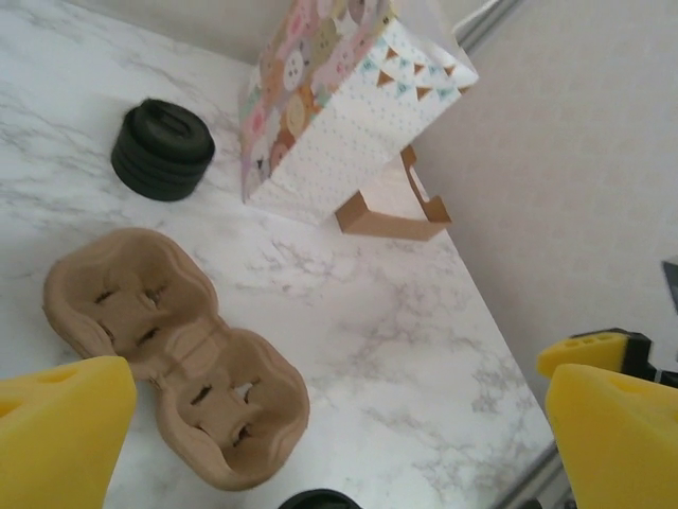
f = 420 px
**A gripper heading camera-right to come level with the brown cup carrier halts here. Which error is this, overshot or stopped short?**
Overshot

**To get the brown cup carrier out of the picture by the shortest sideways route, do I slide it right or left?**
Left

